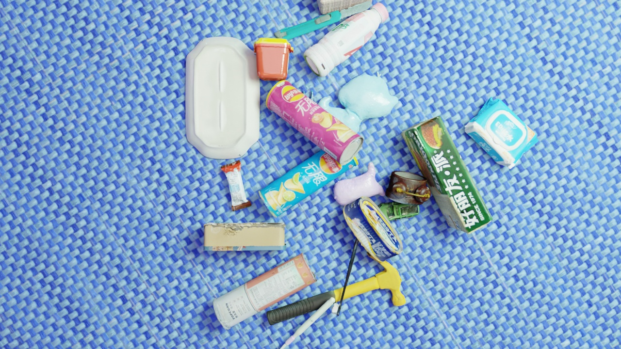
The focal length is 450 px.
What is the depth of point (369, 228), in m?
0.91
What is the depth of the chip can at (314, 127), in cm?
90.1
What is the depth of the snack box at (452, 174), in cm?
92.8
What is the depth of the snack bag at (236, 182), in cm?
95.8
